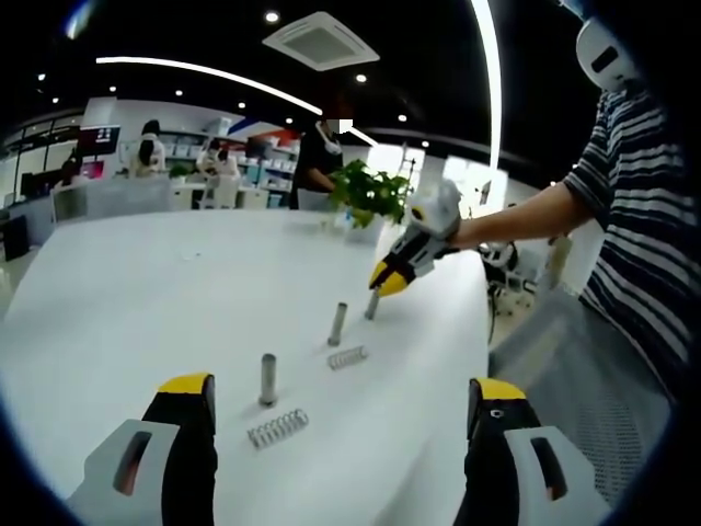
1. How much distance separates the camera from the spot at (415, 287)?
56.5 cm
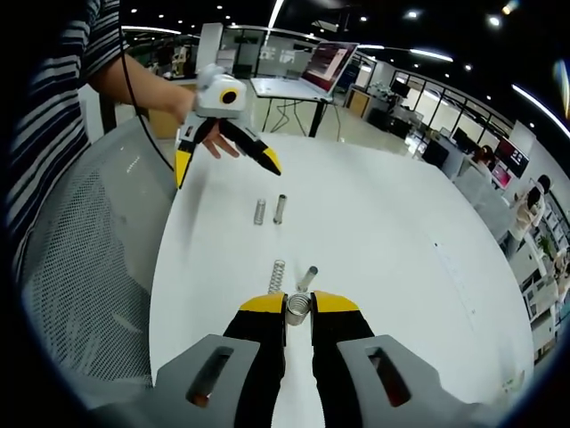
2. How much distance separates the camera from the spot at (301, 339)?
19.7 cm
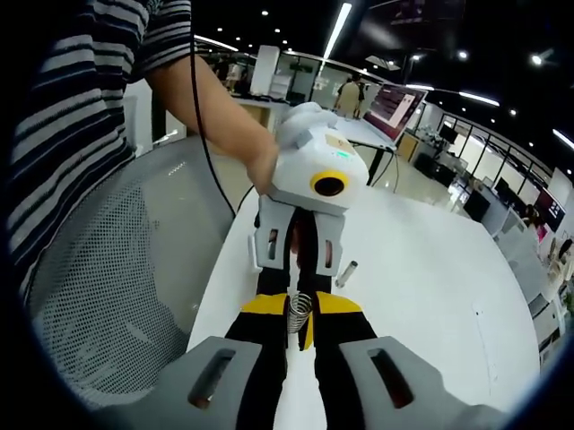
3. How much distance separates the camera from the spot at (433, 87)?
358.9 cm
